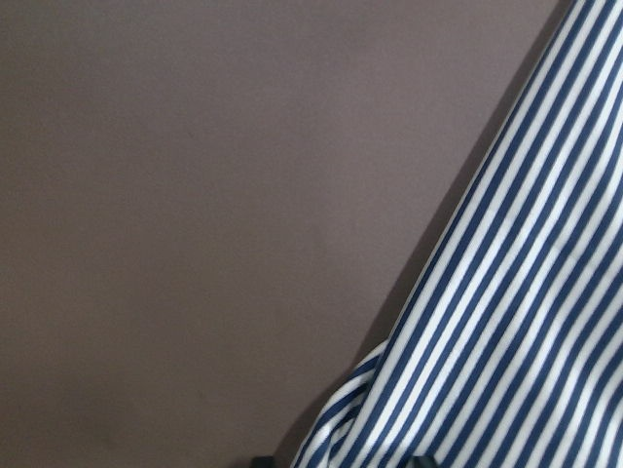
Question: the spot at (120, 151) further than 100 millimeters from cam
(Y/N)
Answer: Y

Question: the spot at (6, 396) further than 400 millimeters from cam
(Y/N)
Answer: N

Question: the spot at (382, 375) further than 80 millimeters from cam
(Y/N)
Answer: Y

